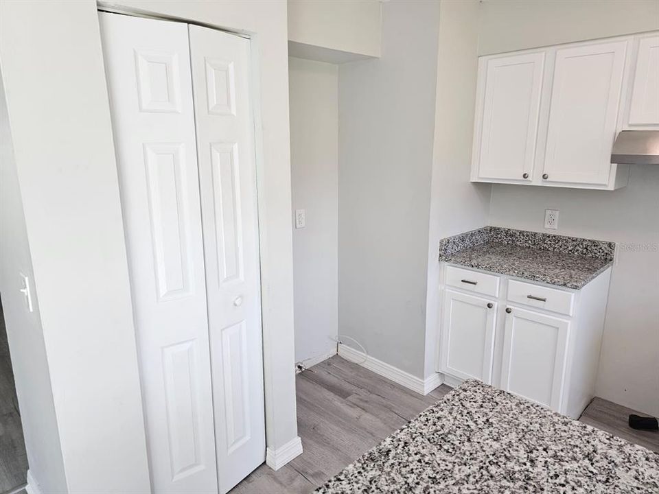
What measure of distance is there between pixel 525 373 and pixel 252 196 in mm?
1822

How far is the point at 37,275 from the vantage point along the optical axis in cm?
134

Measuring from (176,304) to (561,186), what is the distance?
2.13 m

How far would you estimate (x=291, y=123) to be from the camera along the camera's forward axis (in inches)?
108

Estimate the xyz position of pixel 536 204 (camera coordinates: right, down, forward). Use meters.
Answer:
(1.34, -0.27, 2.92)

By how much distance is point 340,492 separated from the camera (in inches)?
33.2

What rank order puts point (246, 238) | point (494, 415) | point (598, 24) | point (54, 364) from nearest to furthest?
point (494, 415) → point (54, 364) → point (246, 238) → point (598, 24)

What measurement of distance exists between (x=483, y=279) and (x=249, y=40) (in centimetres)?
179

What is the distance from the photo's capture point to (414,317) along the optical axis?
2.87 meters

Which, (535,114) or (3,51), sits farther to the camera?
(535,114)

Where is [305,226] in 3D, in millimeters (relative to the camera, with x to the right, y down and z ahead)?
(-162, -135, 2998)

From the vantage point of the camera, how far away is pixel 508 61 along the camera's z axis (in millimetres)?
2607

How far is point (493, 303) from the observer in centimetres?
261

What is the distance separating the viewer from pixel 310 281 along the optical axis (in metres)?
3.12

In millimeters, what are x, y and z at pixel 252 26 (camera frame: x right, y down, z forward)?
(-297, -858, 1754)

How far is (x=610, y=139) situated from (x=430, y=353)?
5.19 feet

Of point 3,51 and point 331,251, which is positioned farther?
point 331,251

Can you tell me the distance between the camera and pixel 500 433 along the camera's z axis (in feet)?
3.28

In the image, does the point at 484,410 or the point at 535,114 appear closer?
the point at 484,410

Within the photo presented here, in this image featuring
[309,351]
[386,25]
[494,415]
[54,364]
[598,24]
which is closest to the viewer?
[494,415]

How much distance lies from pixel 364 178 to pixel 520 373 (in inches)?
59.5

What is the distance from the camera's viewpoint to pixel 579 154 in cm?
243

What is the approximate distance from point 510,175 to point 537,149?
0.21m
